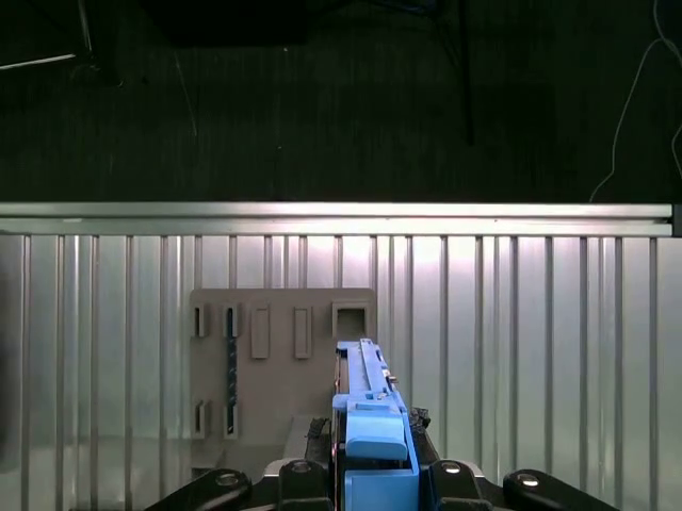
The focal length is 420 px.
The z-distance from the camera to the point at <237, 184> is 130.4 centimeters.
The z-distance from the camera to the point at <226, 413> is 44.6 centimeters.
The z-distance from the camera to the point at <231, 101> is 130.1 centimeters.
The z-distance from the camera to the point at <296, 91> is 130.0 centimeters.
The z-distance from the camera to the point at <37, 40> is 118.6 centimeters.
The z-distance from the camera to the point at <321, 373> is 46.5 centimeters.
